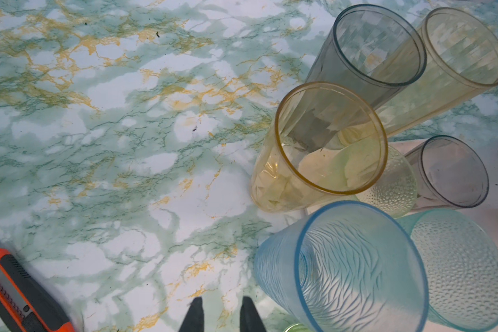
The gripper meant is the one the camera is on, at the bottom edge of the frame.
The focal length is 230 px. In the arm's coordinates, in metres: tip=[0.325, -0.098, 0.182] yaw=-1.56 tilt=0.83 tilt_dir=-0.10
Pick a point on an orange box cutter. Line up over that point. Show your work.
Orange box cutter: at (31, 314)
Spot straight below the gripper: (200, 284)
Error right in the picture ≈ -0.156 m
Error up in the picture ≈ -0.020 m
Picture right, in the arm's axes = (cos(yaw), sin(yaw)) = (cos(-1.56), sin(-1.56)) = (0.011, -1.000)
Picture up, in the arm's axes = (-sin(yaw), cos(yaw)) = (1.000, 0.011)
Move = error right × picture right + error up × picture up = -0.156 × (0.011, -1.000) + (-0.020) × (1.000, 0.011) = (-0.022, 0.156) m
Target = tip + move = (0.325, -0.098) + (-0.022, 0.156) = (0.303, 0.058) m
Distance to move = √((-0.022)² + 0.156²) = 0.158 m
Lined up to begin with (within 0.02 m)? 0.158 ≥ 0.02, so no
